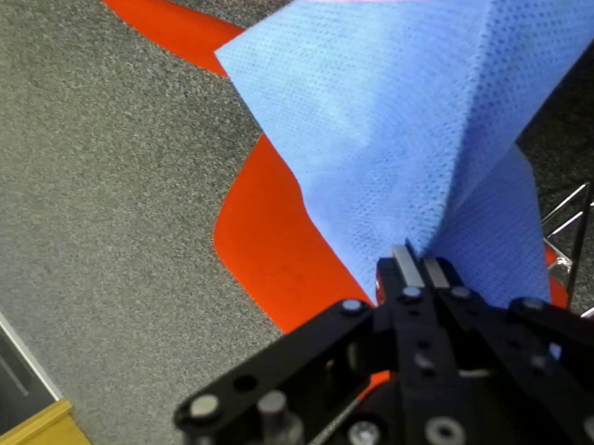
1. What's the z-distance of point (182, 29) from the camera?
In camera coordinates, point (182, 29) has a depth of 29.0 cm.
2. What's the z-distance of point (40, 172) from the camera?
In camera coordinates, point (40, 172) has a depth of 200.3 cm.
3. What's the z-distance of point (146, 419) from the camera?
In camera coordinates, point (146, 419) has a depth of 217.0 cm.
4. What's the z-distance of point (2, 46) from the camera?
In camera coordinates, point (2, 46) has a depth of 186.3 cm.
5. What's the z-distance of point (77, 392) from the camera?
In camera coordinates, point (77, 392) has a depth of 254.4 cm.
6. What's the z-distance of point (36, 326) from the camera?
In camera coordinates, point (36, 326) has a depth of 257.1 cm.
